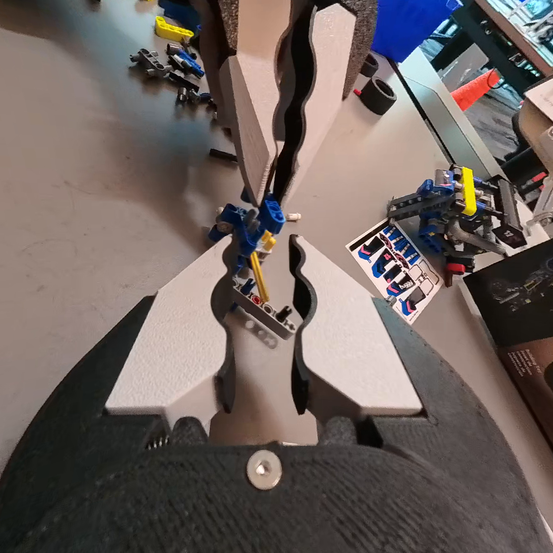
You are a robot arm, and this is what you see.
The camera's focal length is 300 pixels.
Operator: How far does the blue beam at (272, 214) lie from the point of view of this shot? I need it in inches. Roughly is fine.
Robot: 6 inches
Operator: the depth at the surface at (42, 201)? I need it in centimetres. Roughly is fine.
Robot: 14 centimetres
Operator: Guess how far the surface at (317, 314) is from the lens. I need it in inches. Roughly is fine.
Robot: 3 inches
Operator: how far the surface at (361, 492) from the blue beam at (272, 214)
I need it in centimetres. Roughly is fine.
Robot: 11 centimetres
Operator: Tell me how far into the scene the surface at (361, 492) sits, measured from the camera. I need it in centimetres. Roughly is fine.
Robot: 5 centimetres
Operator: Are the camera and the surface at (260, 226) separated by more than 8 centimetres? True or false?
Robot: true
